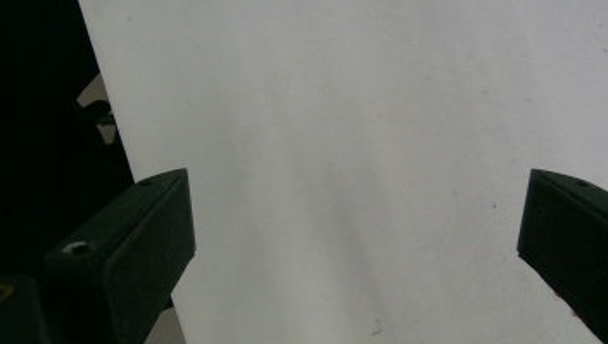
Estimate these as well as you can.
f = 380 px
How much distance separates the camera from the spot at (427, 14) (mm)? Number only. 206
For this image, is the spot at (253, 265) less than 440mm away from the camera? Yes
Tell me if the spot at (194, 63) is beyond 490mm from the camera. No
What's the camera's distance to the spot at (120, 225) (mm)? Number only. 72
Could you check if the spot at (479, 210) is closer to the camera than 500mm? Yes
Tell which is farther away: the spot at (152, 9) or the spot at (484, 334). spot at (152, 9)
